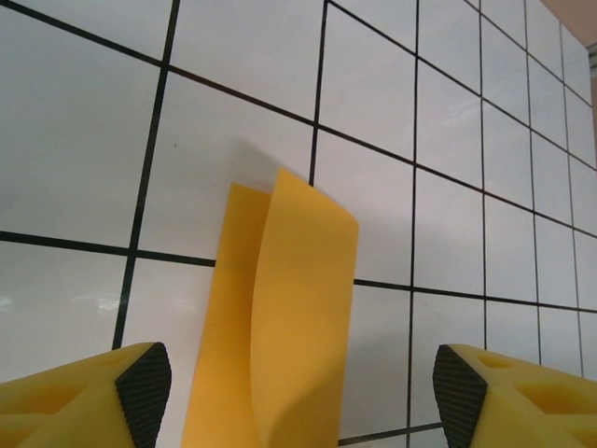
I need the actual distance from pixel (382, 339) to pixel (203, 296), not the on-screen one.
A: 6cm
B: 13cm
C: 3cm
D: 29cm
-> B
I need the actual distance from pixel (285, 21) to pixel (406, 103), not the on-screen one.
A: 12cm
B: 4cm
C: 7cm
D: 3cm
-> A
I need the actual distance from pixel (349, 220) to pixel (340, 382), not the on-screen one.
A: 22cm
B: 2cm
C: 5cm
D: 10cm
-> D
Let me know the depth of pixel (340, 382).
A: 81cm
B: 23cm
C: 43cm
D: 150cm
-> B
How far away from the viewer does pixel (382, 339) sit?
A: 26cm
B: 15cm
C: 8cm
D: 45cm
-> A
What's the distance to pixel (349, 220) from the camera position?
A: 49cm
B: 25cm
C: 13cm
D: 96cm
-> B
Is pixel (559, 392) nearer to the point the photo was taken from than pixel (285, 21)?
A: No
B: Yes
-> B
